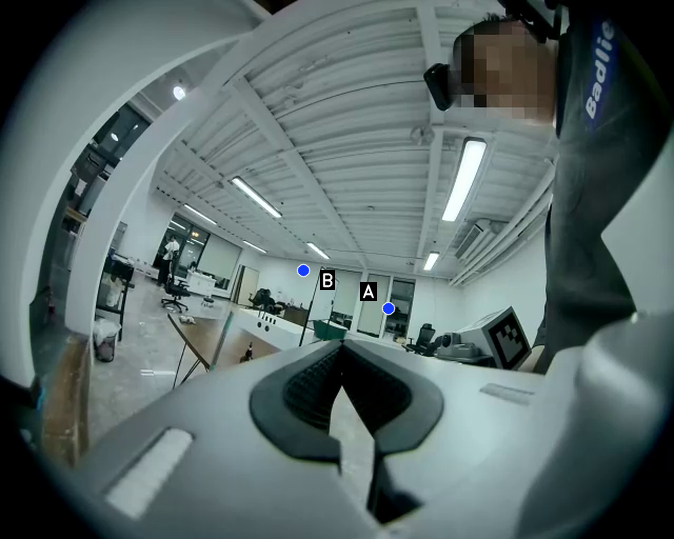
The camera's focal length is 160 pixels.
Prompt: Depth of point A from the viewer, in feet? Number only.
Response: 16.2

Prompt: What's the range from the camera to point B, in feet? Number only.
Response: 19.0

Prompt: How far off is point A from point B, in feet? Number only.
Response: 10.7

